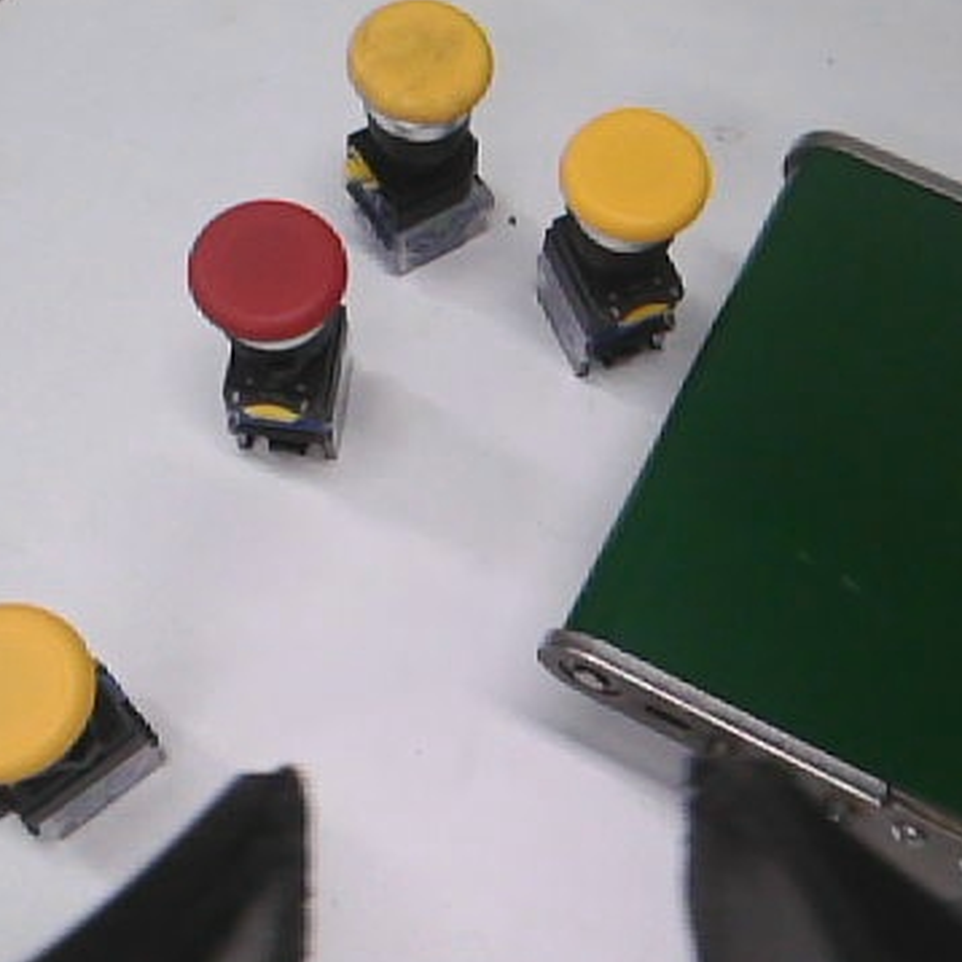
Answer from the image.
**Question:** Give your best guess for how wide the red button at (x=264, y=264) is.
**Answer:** Approximately 1.5 in.

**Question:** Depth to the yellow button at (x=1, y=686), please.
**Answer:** Approximately 11.0 in.

